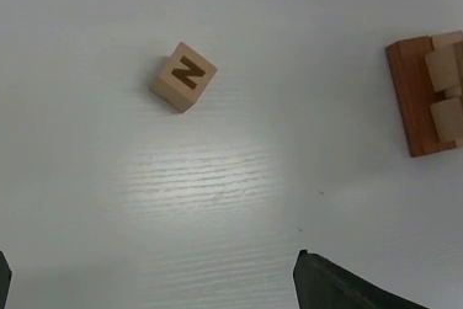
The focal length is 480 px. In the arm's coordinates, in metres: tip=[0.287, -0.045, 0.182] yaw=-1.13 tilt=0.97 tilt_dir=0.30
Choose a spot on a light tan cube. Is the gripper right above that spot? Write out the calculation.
Light tan cube: pixel (186, 73)
Spot straight below the gripper: (105, 253)
Gap right in the image ≈ 0.047 m
Gap up in the image ≈ 0.115 m
Image right, in the arm's axes = (cos(yaw), sin(yaw)) = (cos(-1.13), sin(-1.13)) = (0.427, -0.904)
Image up, in the arm's axes = (-sin(yaw), cos(yaw)) = (0.904, 0.427)
Move = gap right * image right + gap up * image up = 0.047 * (0.427, -0.904) + 0.115 * (0.904, 0.427) = (0.124, 0.007) m
Target = tip + move = (0.287, -0.045) + (0.124, 0.007) = (0.411, -0.038) m
Distance to move = sqrt(0.124^2 + 0.007^2) = 0.124 m
Lined up (within 0.02 m)? 0.124 >= 0.02, so no
